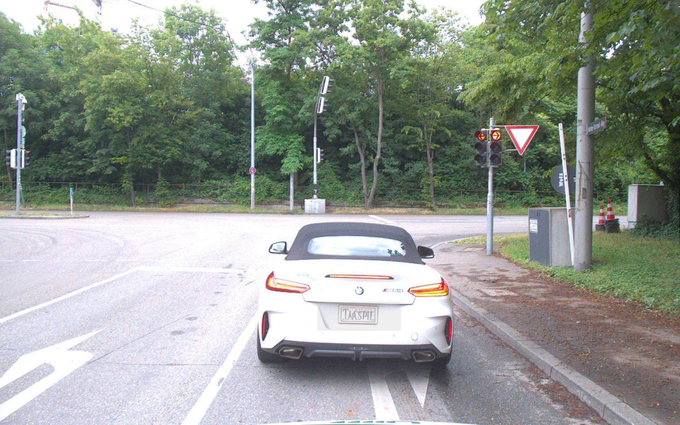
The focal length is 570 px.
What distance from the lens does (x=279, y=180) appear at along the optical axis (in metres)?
43.3

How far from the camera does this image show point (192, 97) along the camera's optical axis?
39728mm

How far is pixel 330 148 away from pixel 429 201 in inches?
341

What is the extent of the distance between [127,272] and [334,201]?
29.9 metres

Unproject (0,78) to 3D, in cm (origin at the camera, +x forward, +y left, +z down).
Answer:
(3714, 2243, -807)

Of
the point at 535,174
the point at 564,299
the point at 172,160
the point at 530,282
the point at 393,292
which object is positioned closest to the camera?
the point at 393,292

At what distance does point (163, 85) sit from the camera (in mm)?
37822

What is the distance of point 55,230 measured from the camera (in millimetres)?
22751

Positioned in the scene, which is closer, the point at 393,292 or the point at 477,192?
the point at 393,292

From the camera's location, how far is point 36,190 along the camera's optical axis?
4046 centimetres

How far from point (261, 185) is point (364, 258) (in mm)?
36239

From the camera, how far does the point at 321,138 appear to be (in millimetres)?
44370

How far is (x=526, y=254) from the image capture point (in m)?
14.4

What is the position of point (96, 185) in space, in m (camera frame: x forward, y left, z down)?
(41.35, 18.01, -1.60)

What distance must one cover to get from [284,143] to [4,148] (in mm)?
19059

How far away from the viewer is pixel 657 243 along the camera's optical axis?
1515 centimetres

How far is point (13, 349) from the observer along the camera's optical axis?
5.85 m

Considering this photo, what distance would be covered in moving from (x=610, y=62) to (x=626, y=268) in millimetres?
4003

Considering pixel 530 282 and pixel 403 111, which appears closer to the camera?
pixel 530 282

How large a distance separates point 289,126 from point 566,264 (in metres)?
30.5

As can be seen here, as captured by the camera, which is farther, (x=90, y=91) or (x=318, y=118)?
(x=318, y=118)

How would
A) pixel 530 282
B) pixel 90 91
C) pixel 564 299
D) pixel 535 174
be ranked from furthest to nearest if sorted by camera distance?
1. pixel 535 174
2. pixel 90 91
3. pixel 530 282
4. pixel 564 299

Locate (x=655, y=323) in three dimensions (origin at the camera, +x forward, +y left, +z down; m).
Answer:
(6.93, -3.76, 1.32)
